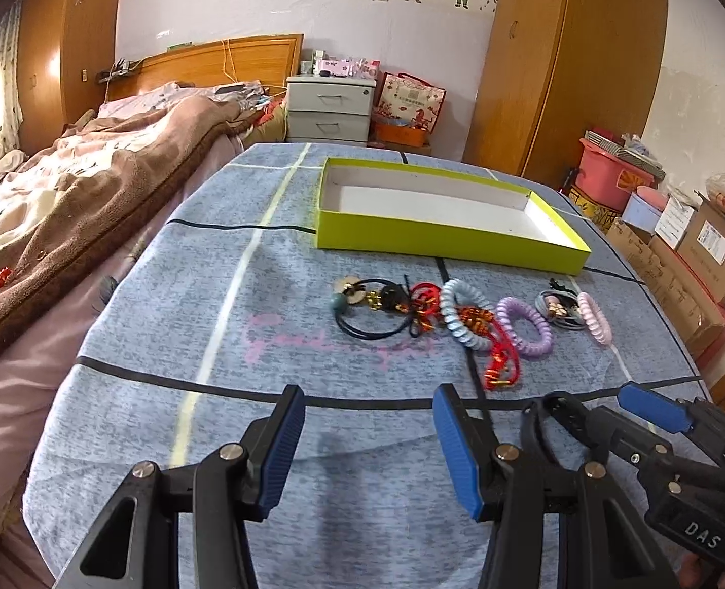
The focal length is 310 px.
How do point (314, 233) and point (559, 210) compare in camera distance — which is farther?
point (559, 210)

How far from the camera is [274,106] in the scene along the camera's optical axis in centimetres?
124.8

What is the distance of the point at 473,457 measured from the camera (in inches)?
2.84

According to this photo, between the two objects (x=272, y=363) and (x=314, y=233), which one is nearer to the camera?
(x=272, y=363)

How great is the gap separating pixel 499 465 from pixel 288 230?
24.0 centimetres

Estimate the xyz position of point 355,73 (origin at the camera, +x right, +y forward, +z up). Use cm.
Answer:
(-4.2, 129.7, 112.8)

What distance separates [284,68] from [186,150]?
1175 millimetres

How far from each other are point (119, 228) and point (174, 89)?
1.503 metres

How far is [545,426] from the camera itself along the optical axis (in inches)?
5.87

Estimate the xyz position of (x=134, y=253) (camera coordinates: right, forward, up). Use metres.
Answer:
(-0.388, 0.426, 0.076)

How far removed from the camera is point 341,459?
0.127 meters

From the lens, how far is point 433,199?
1.162 feet

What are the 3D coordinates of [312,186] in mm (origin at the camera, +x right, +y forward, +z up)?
(-58, 344, 126)

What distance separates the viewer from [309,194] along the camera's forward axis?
32.7 cm

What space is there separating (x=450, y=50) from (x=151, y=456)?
2023 millimetres

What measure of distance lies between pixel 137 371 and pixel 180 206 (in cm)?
20.2

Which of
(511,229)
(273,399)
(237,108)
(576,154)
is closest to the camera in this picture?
(273,399)

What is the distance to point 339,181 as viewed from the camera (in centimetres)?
35.2

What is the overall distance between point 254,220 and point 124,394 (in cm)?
19.3

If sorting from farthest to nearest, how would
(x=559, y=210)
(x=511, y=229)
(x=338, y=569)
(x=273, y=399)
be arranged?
(x=559, y=210) → (x=511, y=229) → (x=273, y=399) → (x=338, y=569)

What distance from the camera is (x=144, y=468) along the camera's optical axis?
0.061 meters

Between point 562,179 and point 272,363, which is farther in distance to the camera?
point 562,179

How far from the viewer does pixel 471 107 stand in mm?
1558
